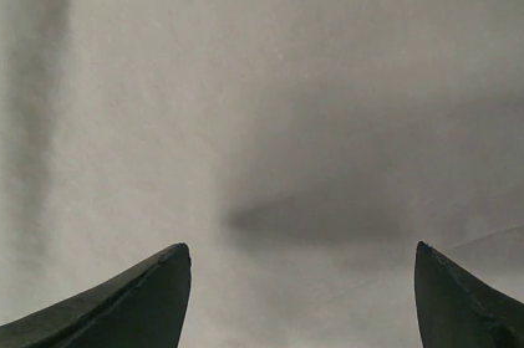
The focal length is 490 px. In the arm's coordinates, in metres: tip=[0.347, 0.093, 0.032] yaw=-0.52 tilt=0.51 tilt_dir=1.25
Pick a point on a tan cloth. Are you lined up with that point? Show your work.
Tan cloth: pixel (298, 90)
Where the gripper would land: (308, 228)
Error right in the image ≈ -0.003 m
Error up in the image ≈ 0.047 m
Image right, in the arm's axes = (cos(yaw), sin(yaw)) = (cos(-0.52), sin(-0.52)) = (0.868, -0.497)
Image up, in the arm's axes = (-sin(yaw), cos(yaw)) = (0.497, 0.868)
Move = error right × image right + error up × image up = -0.003 × (0.868, -0.497) + 0.047 × (0.497, 0.868) = (0.021, 0.042) m
Goal = tip + move = (0.347, 0.093) + (0.021, 0.042) = (0.368, 0.135) m
Length of the move = √(0.021² + 0.042²) = 0.047 m
Lined up (within 0.02 m)? 0.047 ≥ 0.02, so no
